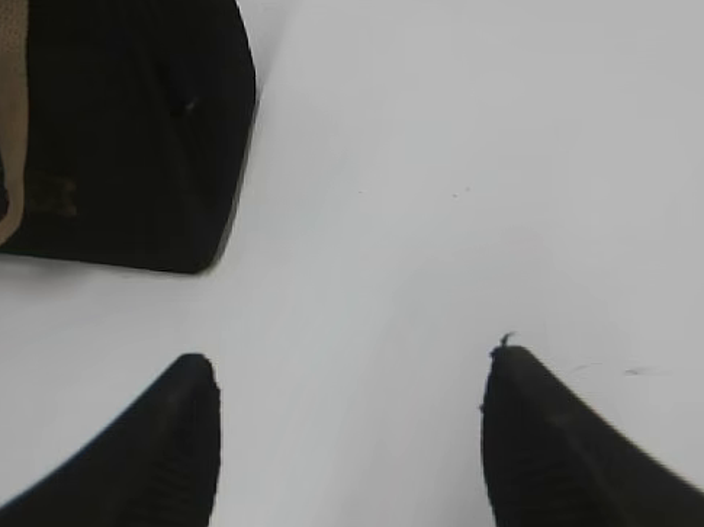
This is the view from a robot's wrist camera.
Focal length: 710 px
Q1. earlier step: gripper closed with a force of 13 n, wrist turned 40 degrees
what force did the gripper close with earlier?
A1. it closed with a force of 13 n.

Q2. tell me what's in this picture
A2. a mostly bare white surface with a black, bag-like item with a tan strip at the top left, and two dark gripper fingertips at the bottom.

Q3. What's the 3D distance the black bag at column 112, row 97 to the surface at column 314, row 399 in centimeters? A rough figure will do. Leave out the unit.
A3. 20

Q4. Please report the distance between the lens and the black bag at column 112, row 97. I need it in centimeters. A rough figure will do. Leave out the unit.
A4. 34

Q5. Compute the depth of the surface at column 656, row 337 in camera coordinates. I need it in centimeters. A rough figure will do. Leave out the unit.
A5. 44

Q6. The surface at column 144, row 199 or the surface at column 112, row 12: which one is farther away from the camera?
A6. surface at column 144, row 199

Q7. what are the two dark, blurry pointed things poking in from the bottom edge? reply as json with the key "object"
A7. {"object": "gripper fingers"}

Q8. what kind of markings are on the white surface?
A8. a few small dark specks and smudges

